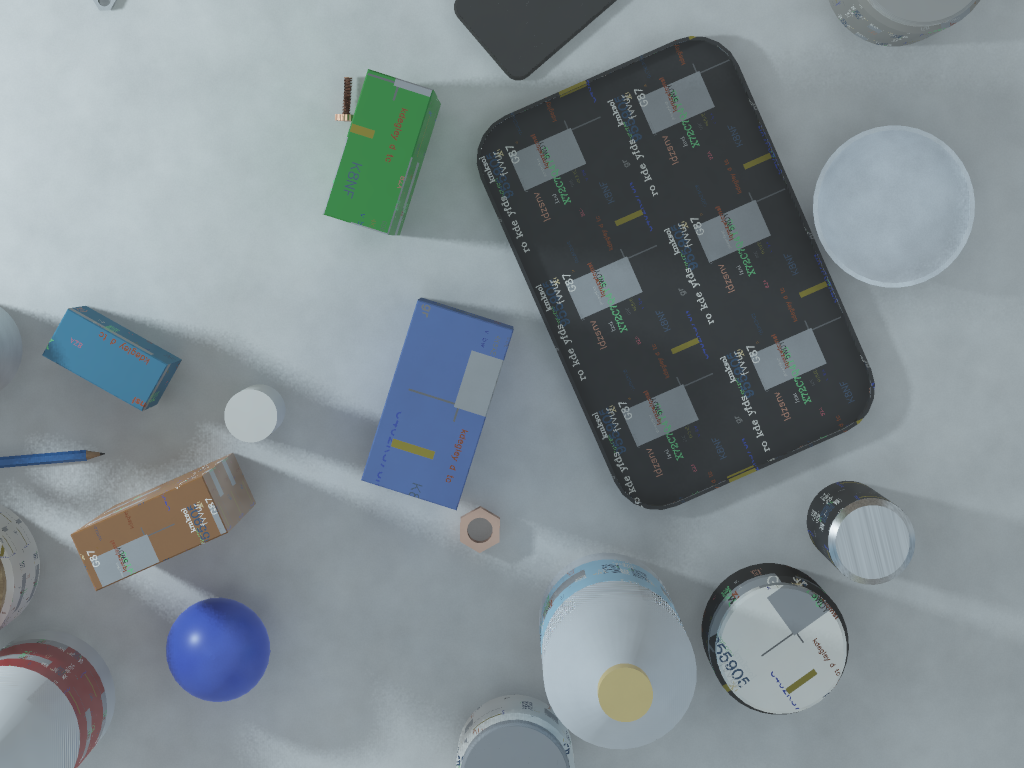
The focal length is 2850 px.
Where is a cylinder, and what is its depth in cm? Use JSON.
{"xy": [254, 413], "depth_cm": 179.4}
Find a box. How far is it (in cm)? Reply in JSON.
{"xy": [112, 357], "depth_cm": 178.1}
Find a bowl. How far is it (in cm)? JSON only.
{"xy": [893, 206], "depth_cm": 184.9}
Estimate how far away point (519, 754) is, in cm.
177.1
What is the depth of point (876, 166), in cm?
184.8
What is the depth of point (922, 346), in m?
1.858
